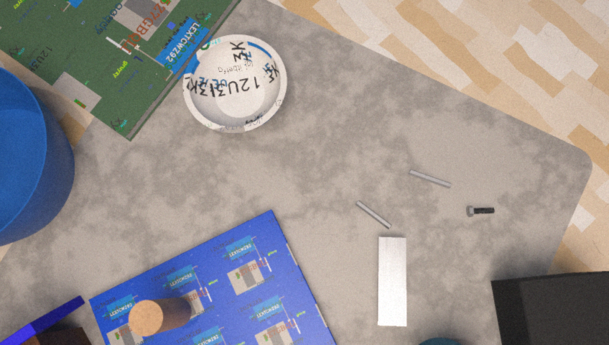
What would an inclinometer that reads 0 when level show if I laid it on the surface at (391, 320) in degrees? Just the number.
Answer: 0
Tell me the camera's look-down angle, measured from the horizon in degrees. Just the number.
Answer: 77
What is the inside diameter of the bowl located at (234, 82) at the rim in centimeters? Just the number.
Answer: 7.3
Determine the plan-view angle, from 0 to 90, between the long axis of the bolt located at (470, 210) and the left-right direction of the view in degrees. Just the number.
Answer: 1
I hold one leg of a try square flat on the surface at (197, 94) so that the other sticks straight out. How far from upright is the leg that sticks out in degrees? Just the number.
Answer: 59
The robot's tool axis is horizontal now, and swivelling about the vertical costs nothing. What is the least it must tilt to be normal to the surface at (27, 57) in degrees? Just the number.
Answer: 90
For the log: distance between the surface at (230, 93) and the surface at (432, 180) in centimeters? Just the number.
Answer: 18.0
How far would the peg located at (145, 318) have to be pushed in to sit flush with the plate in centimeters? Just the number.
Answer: 6.8
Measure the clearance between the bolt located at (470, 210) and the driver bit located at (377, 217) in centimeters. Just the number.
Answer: 5.9
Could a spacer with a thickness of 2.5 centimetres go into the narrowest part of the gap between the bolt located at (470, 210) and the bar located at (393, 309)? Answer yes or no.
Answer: yes
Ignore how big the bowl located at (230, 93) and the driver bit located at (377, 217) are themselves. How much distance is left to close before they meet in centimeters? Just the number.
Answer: 9.4
